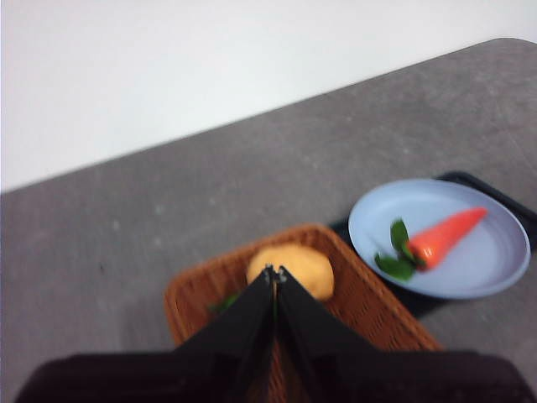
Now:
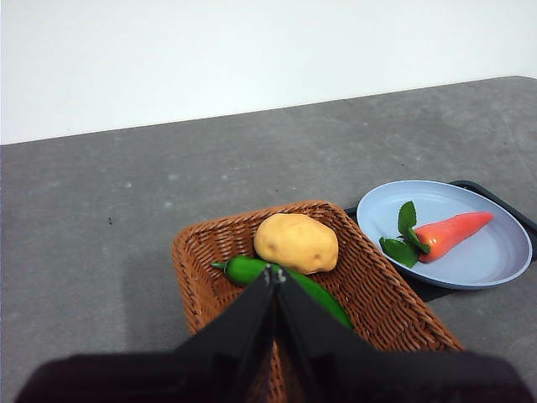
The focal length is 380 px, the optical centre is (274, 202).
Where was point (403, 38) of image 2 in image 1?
[376, 22]
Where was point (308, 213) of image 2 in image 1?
[299, 240]
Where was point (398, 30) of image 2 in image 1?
[370, 15]
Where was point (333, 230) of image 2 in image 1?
[326, 255]
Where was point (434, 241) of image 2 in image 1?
[428, 251]
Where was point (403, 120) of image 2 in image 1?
[386, 109]
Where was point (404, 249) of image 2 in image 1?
[399, 262]
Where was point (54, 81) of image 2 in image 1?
[24, 127]
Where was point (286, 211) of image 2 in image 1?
[276, 240]
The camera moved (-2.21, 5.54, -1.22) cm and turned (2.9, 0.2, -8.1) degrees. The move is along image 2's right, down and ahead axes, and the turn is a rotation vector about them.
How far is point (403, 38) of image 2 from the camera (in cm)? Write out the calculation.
In image 1: (376, 22)
Lens distortion: small
With the camera's turn undone = (376, 22) rotated by (-2.9, -0.2, 8.1) degrees = (395, 61)
Shift in y = 61 - 38 = 23 px
Pixels from centre = 61 - 202 = -141 px
Depth = (focal length * move down - pixels from centre * move ahead) / shift = (380 * 5.54 - (-141) * (-1.22)) / 23 = (2105.2 - 172.02) / 23 = 1933.18 / 23 = 84.1 cm
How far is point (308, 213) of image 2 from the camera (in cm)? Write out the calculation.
In image 1: (299, 240)
Lens distortion: small
With the camera's turn undone = (299, 240) rotated by (-2.9, -0.2, 8.1) degrees = (291, 263)
Shift in y = 263 - 213 = 50 px
Pixels from centre = 263 - 202 = 61 px
Depth = (focal length * move down - pixels from centre * move ahead) / shift = (380 * 5.54 - 61 * (-1.22)) / 50 = (2105.2 - (-74.42)) / 50 = 2179.62 / 50 = 43.6 cm
